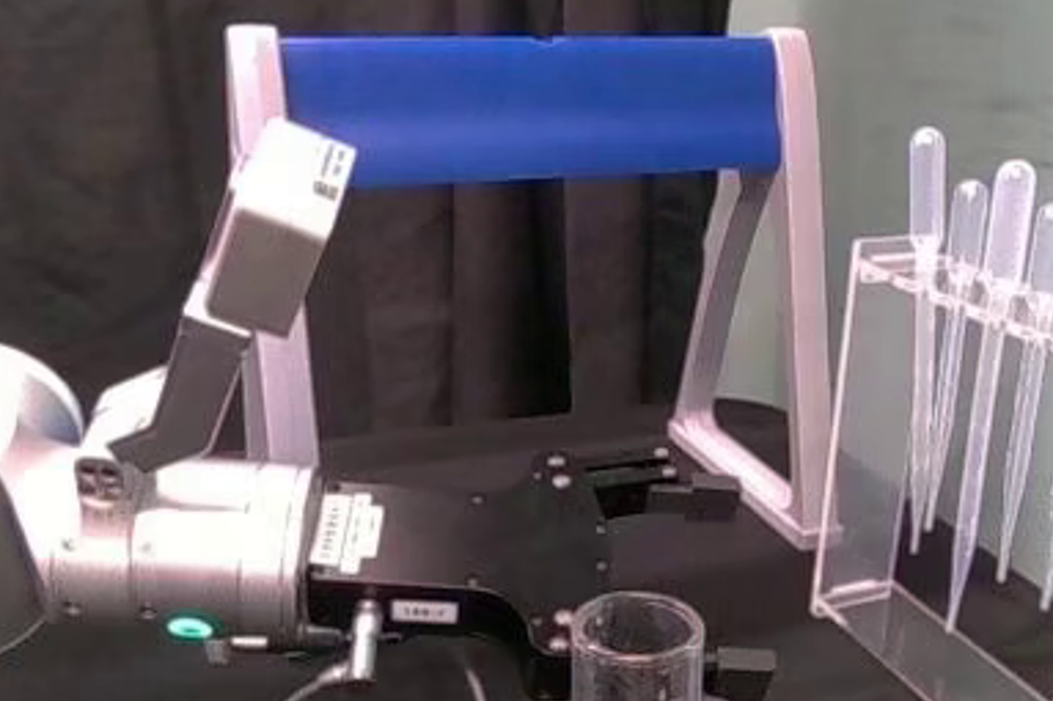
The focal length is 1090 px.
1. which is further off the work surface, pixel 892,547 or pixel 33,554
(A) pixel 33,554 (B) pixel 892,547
A
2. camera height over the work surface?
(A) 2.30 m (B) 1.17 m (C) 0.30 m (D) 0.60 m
C
